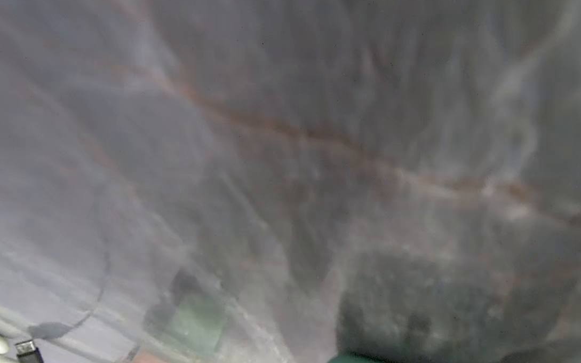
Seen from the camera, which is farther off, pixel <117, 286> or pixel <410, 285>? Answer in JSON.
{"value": "pixel <117, 286>"}
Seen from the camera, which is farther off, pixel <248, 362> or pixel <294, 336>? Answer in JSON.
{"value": "pixel <248, 362>"}
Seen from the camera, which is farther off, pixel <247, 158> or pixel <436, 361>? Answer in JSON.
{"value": "pixel <436, 361>"}
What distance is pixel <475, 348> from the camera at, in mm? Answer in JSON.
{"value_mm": 62}
